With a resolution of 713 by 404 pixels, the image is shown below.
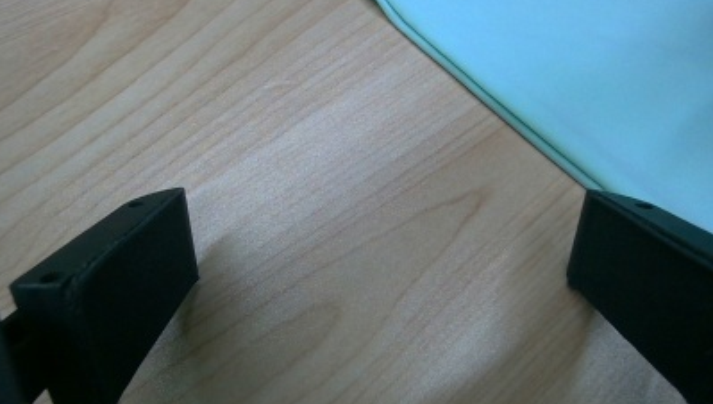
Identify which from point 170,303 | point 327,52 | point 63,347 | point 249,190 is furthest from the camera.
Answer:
point 327,52

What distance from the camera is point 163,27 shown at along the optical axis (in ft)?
0.418

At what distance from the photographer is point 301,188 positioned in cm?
10.4

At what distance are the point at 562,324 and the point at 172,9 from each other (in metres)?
0.151

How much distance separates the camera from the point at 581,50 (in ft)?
0.412

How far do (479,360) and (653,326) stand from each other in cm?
3.4

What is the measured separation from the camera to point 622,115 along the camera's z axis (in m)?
0.116

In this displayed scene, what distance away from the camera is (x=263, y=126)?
0.112 m

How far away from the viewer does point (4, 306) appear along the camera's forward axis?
90 millimetres

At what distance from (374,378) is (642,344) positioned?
0.051 meters

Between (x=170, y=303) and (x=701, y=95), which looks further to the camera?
(x=701, y=95)

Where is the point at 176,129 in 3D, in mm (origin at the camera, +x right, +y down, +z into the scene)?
(-52, -21, 111)

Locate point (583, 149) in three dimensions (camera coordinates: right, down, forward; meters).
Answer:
(0.064, -0.015, 0.110)

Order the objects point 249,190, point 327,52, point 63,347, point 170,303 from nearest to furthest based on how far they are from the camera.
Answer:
point 63,347 < point 170,303 < point 249,190 < point 327,52

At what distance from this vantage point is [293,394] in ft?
0.275

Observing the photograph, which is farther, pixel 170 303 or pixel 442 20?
pixel 442 20

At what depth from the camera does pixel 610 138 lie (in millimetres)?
112

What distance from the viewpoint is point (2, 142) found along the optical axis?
108mm

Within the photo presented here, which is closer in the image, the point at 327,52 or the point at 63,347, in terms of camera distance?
the point at 63,347

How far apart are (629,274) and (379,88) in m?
0.080

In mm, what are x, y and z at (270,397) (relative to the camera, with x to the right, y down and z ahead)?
(-19, 42, 83)

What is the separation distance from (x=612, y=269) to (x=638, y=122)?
64 mm

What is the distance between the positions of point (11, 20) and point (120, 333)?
133 mm
